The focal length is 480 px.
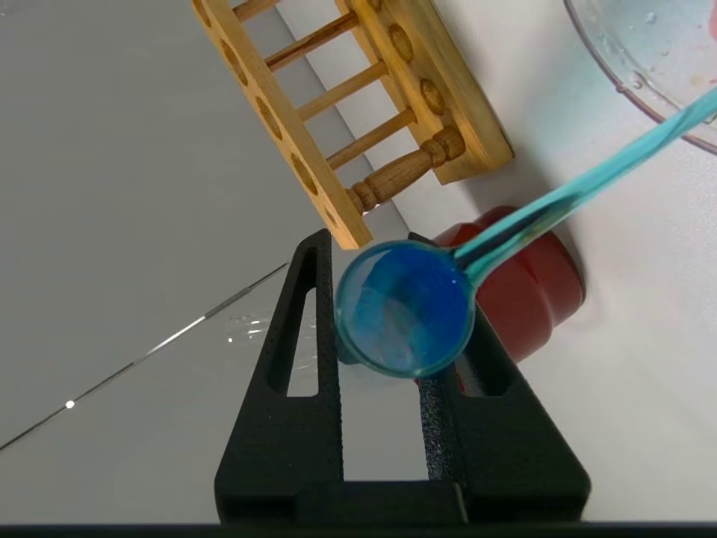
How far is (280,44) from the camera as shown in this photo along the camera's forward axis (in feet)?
1.355

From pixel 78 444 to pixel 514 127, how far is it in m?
0.424

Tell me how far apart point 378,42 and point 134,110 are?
244mm

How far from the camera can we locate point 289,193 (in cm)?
42.5

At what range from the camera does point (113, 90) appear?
38.6 centimetres

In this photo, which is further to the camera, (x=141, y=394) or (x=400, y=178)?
(x=141, y=394)

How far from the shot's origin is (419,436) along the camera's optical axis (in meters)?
0.473

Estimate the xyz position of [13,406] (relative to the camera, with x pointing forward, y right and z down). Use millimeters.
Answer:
(391, -294, 118)

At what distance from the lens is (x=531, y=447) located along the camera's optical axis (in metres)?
0.074

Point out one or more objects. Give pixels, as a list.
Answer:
- stream (611, 172)

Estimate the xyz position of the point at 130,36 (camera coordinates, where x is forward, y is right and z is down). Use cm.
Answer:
(38.6, -19.0, -19.3)

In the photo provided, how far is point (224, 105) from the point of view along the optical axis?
0.407 metres

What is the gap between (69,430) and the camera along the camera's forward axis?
1.320 feet

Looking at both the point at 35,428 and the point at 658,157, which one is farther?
the point at 35,428

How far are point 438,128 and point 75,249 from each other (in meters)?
0.317

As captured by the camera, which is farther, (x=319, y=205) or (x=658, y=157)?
(x=319, y=205)

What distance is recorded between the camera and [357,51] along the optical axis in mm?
318

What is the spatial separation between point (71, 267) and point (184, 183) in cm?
11.9
